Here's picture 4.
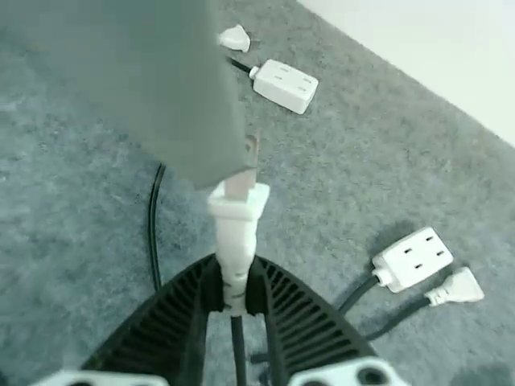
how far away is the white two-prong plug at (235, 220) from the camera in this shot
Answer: Approximately 11.0 cm
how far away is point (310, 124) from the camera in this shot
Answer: Approximately 30.2 cm
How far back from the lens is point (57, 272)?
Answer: Approximately 20.1 cm
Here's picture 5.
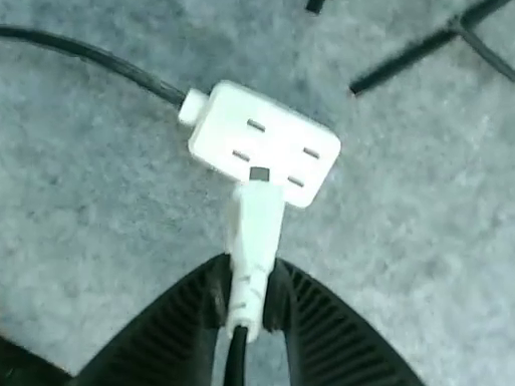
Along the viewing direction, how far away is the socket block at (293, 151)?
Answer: Approximately 15.8 cm
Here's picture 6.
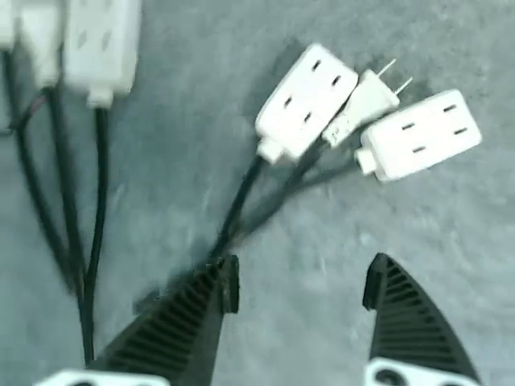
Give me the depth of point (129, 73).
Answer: Approximately 19.0 cm
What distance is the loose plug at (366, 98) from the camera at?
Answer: Approximately 18.6 cm
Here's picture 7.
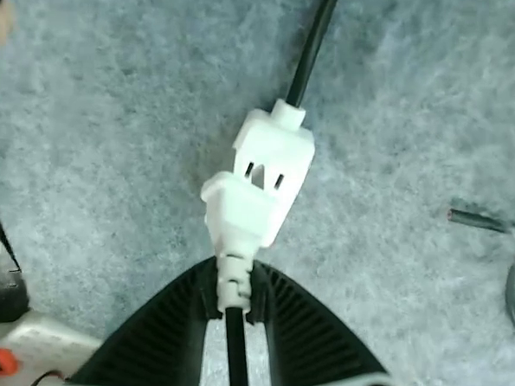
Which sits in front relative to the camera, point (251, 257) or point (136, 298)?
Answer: Point (251, 257)
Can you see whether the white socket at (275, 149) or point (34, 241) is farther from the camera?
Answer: Point (34, 241)
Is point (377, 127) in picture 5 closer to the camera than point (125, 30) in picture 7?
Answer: No
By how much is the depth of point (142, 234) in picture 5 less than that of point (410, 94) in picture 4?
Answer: 15.9 cm
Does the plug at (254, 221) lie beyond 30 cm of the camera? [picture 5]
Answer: No
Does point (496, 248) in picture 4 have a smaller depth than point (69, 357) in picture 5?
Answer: No
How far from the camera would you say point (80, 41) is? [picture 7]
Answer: Approximately 14.0 cm
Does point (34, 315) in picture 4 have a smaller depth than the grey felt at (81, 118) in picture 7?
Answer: No
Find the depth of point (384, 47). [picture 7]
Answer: Approximately 13.4 cm
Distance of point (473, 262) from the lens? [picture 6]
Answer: Approximately 19.0 cm
